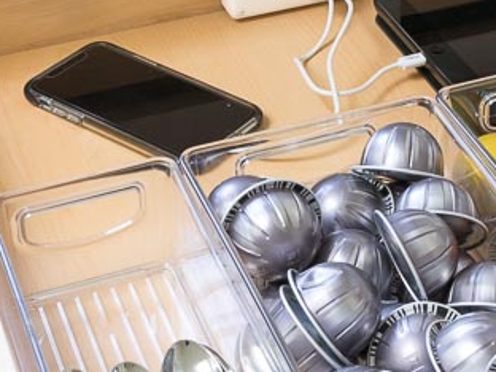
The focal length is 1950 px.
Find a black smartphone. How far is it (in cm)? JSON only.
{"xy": [139, 100], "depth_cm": 112.3}
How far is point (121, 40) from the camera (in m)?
1.182
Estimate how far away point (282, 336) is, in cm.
94.5
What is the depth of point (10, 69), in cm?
114.7
